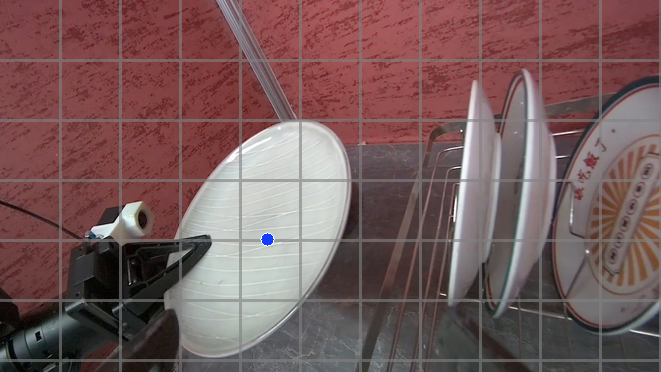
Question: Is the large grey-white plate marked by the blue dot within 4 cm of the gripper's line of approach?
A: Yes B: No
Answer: B

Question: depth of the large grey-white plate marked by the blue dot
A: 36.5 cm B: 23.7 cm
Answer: B

